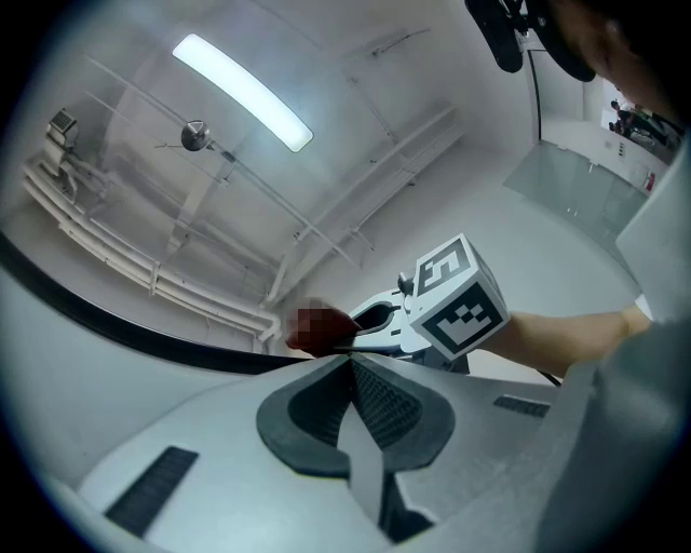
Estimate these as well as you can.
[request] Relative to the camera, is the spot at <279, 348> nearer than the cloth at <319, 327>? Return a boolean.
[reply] False
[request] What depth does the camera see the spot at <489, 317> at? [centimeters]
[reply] 9.9 centimeters
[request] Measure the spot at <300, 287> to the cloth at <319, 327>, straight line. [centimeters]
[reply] 241.7 centimeters
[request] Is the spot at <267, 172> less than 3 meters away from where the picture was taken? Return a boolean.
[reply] True
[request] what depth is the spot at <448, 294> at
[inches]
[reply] 4.0 inches
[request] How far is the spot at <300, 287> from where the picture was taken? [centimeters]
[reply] 249.6 centimeters
